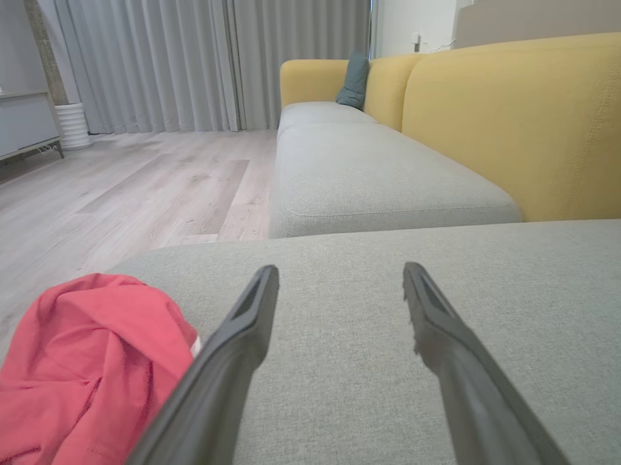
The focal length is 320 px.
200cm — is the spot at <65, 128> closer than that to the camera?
nope
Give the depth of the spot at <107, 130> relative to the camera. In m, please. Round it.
about 3.62m
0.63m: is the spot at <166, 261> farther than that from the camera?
nope
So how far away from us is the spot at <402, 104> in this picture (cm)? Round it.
about 162cm
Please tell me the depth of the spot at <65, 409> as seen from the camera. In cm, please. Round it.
about 20cm
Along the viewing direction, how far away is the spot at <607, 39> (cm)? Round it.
about 55cm
